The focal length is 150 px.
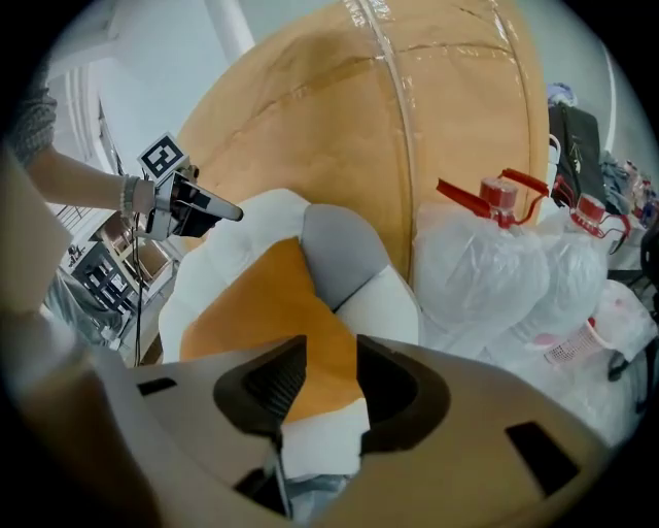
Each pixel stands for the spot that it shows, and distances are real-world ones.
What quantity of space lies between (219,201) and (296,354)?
258 millimetres

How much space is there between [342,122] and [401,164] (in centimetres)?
18.1

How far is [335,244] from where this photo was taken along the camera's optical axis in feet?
1.144

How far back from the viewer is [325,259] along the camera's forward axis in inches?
14.21

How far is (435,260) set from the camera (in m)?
0.256

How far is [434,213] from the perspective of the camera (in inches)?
10.98

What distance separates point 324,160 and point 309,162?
0.048m

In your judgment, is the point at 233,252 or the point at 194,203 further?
the point at 233,252

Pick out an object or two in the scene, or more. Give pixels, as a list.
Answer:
- cushion [268, 299]

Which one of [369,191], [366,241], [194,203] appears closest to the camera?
[194,203]

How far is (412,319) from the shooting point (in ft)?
0.779

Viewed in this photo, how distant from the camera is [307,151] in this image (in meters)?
0.386

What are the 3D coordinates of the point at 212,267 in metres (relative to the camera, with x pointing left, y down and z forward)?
(0.438, 0.020, 0.502)

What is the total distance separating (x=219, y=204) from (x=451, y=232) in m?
0.396

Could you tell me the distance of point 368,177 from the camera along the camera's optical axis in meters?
0.385

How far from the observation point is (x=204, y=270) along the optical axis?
0.496 m

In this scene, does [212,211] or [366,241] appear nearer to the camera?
[212,211]

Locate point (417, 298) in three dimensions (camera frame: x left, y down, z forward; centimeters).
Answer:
(-18.6, 7.7, 29.9)
